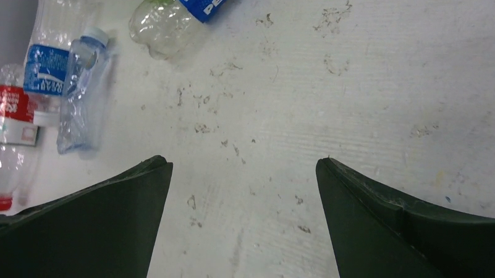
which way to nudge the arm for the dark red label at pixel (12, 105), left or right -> left
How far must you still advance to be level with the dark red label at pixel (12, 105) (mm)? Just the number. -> 209
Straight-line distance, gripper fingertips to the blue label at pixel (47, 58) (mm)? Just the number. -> 382
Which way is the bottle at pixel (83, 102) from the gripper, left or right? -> left
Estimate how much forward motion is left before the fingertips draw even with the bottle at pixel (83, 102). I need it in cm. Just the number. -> 18.0
